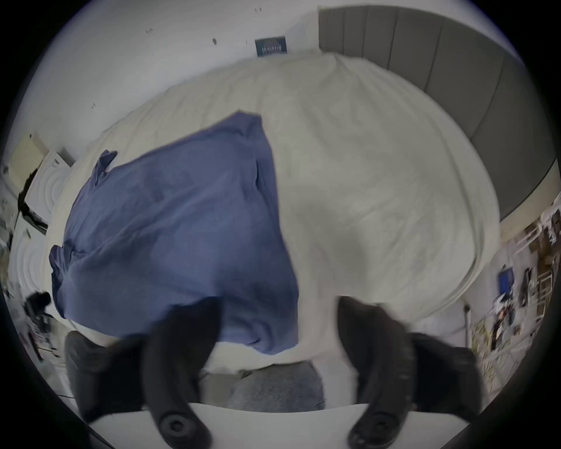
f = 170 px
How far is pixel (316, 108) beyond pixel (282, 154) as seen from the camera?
0.04 meters

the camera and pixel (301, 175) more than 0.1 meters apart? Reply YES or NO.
YES

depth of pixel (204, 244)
0.19 meters

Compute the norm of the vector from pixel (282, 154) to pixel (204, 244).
0.15 meters

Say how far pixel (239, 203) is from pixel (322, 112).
0.21 meters

